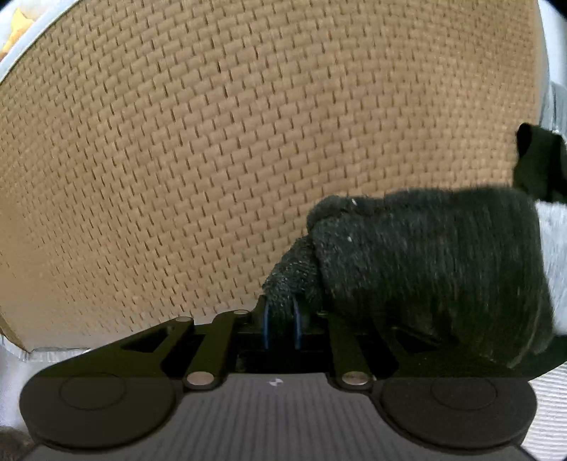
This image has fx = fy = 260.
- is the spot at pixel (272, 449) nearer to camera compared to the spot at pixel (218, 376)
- yes
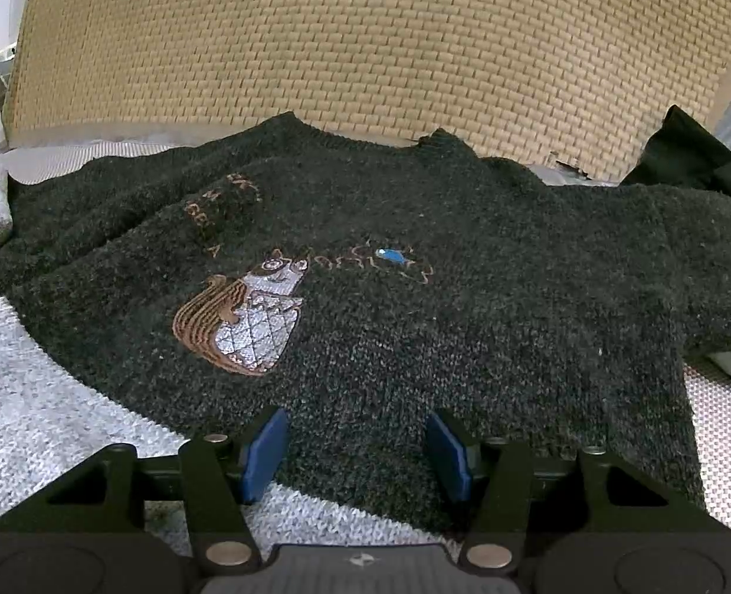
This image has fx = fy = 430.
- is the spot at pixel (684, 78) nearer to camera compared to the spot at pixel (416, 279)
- no
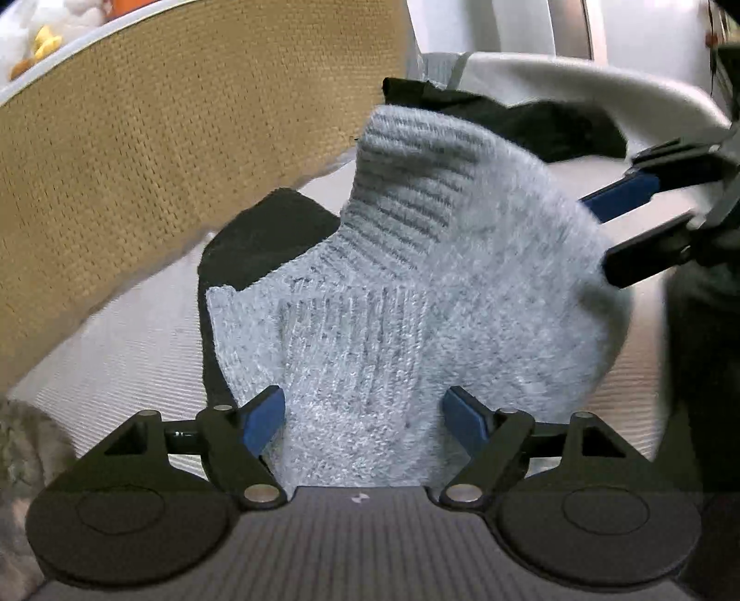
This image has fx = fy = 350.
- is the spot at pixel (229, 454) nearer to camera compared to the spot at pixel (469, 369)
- yes
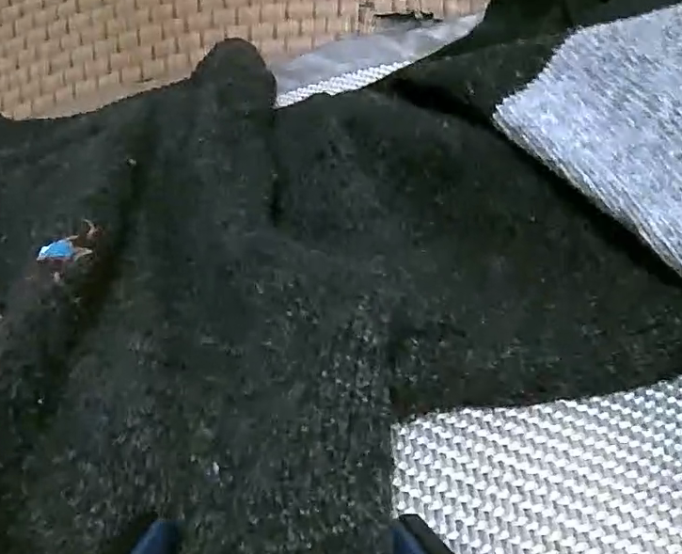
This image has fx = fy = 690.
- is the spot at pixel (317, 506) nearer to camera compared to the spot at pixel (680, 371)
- yes
